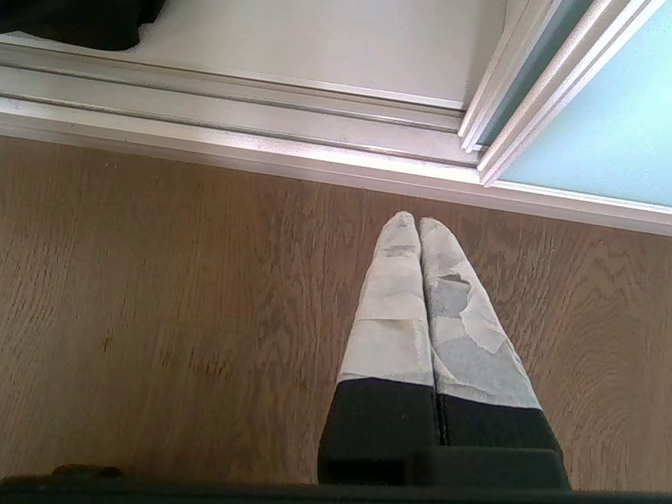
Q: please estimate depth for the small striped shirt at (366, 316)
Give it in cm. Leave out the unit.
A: not visible
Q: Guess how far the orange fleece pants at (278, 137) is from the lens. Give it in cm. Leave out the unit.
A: not in view
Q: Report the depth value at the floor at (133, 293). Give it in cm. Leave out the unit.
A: 59.1
